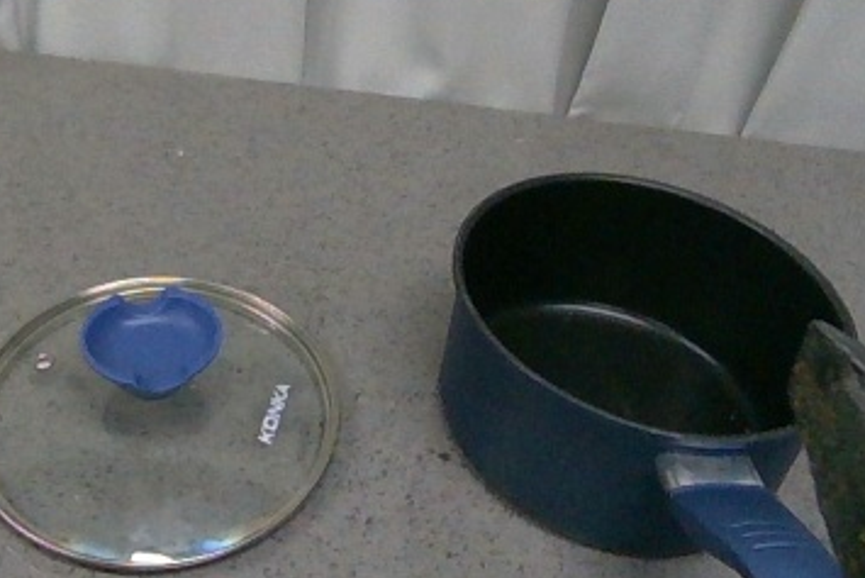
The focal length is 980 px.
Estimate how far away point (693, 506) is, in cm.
33.6
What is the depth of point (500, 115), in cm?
70.7
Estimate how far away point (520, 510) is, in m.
0.418
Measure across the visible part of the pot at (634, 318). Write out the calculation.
Physical span: about 15.0 cm
Edge pixels: (628, 553), (828, 282)
Span in pixels = sqrt((828 - 628)^2 + (553 - 282)^2) = 337 px
